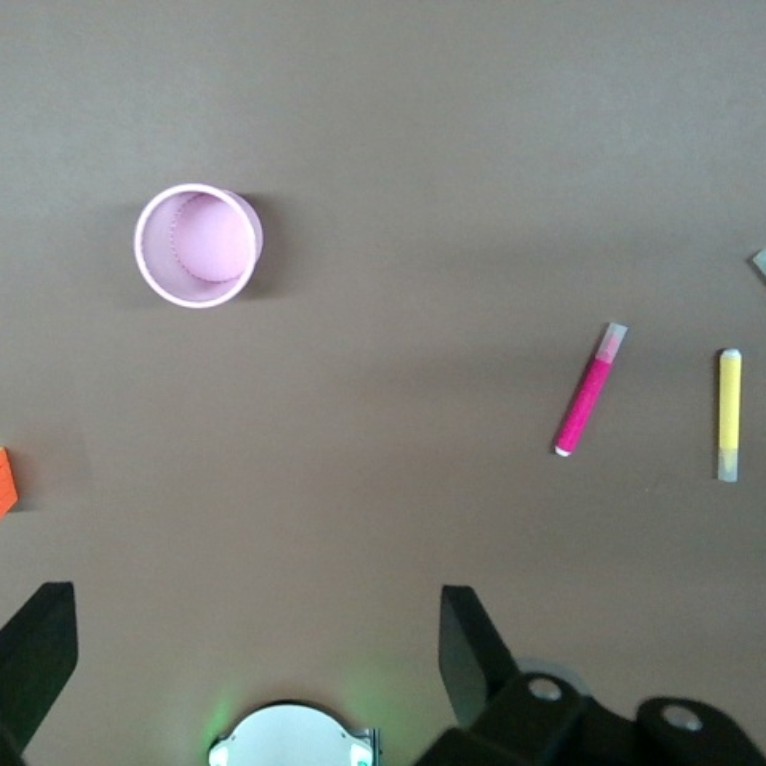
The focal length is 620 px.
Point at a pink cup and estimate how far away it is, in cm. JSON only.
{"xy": [198, 240], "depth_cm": 54.1}
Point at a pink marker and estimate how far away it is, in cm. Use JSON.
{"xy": [605, 355], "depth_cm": 55.7}
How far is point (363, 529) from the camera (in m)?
0.627
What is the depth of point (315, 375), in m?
0.579
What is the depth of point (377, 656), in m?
0.675
